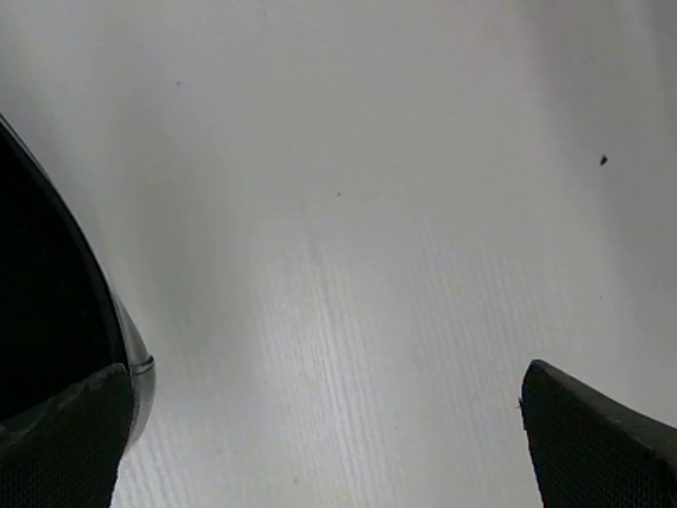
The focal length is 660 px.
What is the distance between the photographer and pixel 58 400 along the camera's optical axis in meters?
0.115

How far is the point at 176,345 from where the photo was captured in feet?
0.969

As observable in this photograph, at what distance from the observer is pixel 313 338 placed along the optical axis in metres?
0.323

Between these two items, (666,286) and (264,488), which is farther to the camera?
(666,286)

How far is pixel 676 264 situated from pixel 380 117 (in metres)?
0.227

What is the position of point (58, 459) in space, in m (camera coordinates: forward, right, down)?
(0.107, -0.047, 0.034)

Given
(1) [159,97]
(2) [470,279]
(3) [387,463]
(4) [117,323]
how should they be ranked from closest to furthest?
1. (4) [117,323]
2. (1) [159,97]
3. (3) [387,463]
4. (2) [470,279]

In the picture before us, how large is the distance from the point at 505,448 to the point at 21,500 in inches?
12.42

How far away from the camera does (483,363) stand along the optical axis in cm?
36.3

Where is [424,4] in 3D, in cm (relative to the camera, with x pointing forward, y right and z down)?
(36.2, 4.6, -13.3)

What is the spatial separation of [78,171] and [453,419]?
8.85 inches

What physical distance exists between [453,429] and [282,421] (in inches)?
3.87

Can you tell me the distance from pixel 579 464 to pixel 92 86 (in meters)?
0.255

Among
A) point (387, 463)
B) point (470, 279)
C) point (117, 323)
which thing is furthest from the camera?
point (470, 279)

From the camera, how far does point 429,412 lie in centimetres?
34.7

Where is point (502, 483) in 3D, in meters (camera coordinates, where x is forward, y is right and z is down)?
(0.363, 0.092, 0.129)

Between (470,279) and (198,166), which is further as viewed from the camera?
(470,279)

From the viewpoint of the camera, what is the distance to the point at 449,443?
351mm

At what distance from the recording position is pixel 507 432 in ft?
1.203

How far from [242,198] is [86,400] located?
200 mm

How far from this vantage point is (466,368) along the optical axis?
35.8 cm

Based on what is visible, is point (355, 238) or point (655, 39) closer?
point (355, 238)

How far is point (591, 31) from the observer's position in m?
0.410
